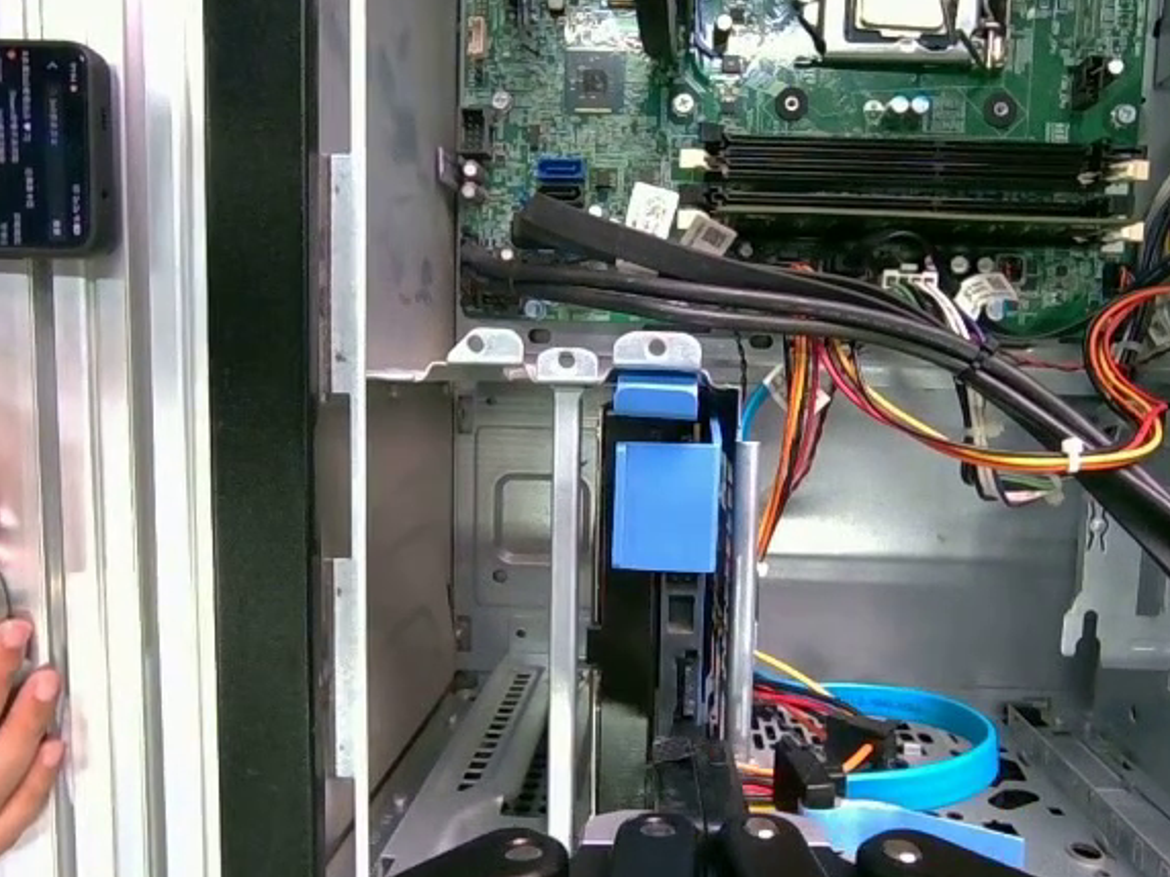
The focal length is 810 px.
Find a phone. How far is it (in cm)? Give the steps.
Location: (41, 146)
Opposite edges: (55, 41), (55, 256)
Span in pixels = 256 - 41 = 215 px
Actual span ≈ 8.0 cm
Distance = focal length * actual span / span in pixels = 810 * 8.0 / 215 = 30.1 cm
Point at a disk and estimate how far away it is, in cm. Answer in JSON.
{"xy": [678, 636], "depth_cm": 17.0}
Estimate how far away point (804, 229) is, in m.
0.278
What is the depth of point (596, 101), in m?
0.292
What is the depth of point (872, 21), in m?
0.281
